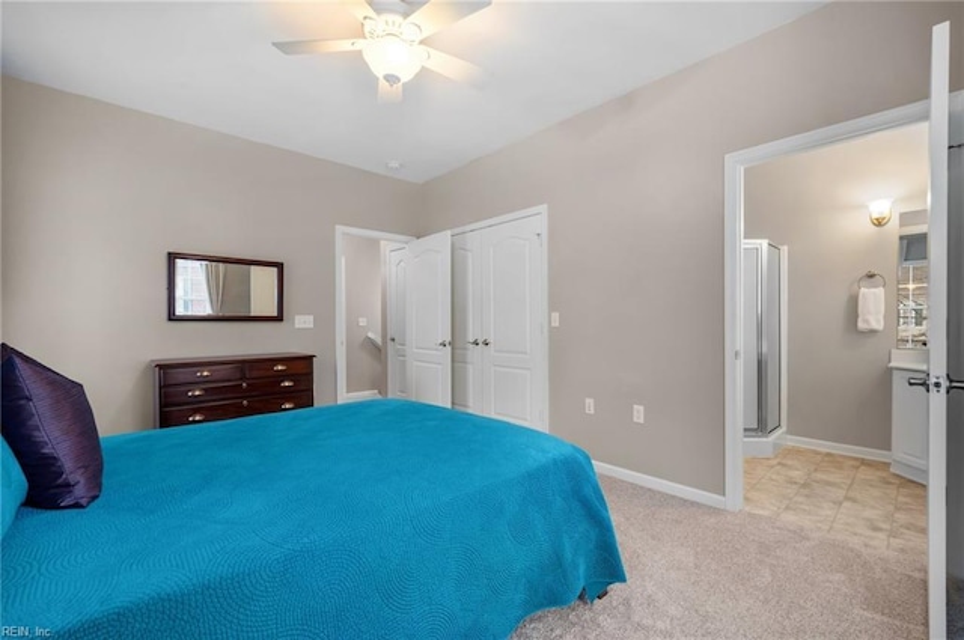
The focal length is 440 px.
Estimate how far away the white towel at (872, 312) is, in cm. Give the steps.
Opposite edges: (871, 287), (870, 331)
Actual size ≈ 35.7 cm
Size in the image = sqrt((871 - 870)^2 + (331 - 287)^2) = 44 px
Distance = focal length * actual size / size in the image = 440 * 35.7 / 44 = 357.0 cm
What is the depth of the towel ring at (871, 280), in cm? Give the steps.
Opposite edges: (857, 281), (886, 281)
Actual size ≈ 23.4 cm
Size in the image = 886 - 857 = 29 px
Distance = focal length * actual size / size in the image = 440 * 23.4 / 29 = 355.0 cm
